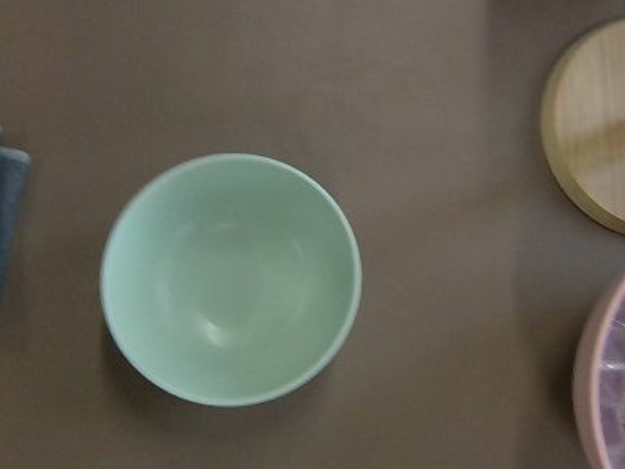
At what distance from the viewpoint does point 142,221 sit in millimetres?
358

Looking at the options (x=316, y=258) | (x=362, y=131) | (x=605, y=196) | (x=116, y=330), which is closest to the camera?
(x=116, y=330)

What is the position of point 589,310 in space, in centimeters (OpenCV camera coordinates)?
(16.2, 4.4, 41.9)

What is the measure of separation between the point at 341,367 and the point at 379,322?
0.109ft

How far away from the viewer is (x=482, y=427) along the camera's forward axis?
0.407 m

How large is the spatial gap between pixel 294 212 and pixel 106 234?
0.117 meters

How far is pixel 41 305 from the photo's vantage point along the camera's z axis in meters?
0.416

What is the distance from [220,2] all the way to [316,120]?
9.1 cm

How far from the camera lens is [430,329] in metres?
0.413

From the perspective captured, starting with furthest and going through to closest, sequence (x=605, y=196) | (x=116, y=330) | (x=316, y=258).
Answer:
(x=605, y=196) → (x=316, y=258) → (x=116, y=330)

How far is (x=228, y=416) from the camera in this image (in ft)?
1.329

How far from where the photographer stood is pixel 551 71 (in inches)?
17.45

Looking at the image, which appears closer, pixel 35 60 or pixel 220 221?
pixel 220 221

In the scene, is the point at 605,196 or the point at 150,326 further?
the point at 605,196

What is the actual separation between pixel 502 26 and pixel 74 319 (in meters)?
0.305

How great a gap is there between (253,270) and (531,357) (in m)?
0.168

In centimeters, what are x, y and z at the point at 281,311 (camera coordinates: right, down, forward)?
(-1.6, 4.0, 37.7)

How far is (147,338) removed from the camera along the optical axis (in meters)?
0.355

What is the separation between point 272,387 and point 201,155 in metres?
0.147

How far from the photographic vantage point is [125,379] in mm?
402

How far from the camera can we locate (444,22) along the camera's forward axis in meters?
0.448

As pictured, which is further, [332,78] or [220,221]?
[332,78]

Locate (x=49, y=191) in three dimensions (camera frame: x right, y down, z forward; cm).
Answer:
(-14.7, -2.4, 41.5)
